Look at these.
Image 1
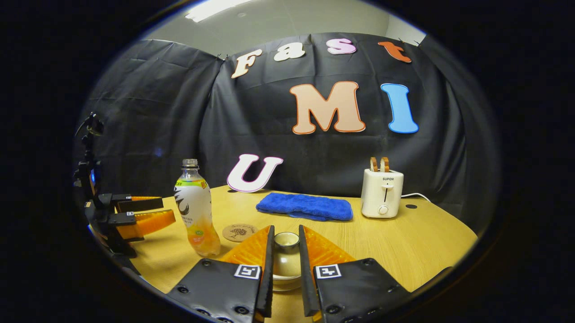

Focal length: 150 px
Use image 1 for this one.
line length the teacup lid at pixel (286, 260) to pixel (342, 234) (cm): 27
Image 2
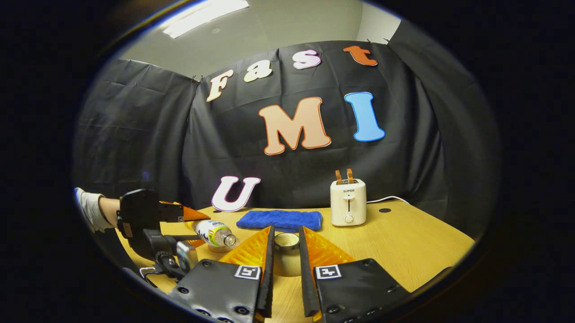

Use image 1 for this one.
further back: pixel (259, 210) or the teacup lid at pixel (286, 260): pixel (259, 210)
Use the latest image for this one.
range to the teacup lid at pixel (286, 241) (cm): 13
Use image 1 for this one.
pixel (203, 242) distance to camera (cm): 17
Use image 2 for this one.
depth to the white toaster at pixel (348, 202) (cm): 41
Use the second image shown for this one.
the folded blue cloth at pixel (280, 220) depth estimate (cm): 50
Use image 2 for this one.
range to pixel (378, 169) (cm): 60
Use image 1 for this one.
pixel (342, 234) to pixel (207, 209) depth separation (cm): 13
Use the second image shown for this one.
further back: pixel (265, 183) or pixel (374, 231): pixel (265, 183)
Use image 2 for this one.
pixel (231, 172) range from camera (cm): 90
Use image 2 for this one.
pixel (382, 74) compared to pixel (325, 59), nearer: pixel (382, 74)
